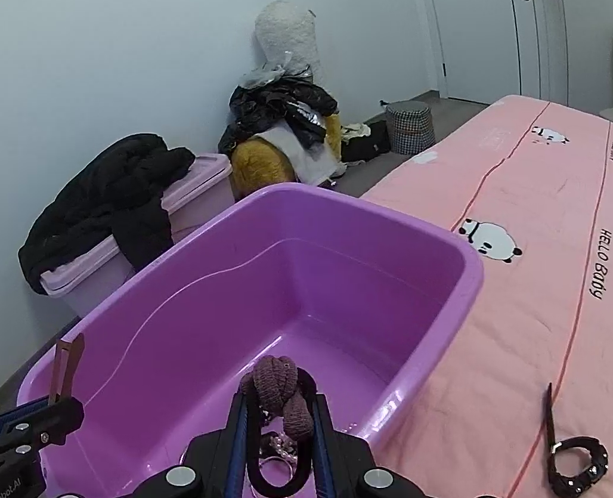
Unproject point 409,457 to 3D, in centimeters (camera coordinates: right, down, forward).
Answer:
(11.0, 20.6, 32.0)

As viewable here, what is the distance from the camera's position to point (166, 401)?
1.191 feet

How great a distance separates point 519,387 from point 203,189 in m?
0.980

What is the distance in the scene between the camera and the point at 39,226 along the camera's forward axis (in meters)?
1.043

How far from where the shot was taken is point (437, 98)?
108.66 inches

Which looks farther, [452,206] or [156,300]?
[452,206]

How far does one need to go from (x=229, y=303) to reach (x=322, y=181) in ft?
4.169

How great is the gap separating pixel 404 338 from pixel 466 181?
18.24 inches

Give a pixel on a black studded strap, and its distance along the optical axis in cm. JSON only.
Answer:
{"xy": [574, 466], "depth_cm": 26.1}

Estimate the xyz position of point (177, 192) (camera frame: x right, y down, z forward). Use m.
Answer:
(-0.373, -0.176, 1.030)

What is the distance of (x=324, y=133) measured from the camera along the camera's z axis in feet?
5.042

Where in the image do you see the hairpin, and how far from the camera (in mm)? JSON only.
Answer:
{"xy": [68, 364], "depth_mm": 169}

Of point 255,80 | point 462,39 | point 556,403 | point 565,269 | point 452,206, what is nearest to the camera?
point 556,403

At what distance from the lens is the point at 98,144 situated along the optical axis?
1260mm

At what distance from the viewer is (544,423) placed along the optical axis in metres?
0.309

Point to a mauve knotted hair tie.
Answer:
[276,382]

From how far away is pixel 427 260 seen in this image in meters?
0.315

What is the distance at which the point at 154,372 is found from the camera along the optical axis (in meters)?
0.345

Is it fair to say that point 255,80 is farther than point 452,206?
Yes

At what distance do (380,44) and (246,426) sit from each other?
8.704ft
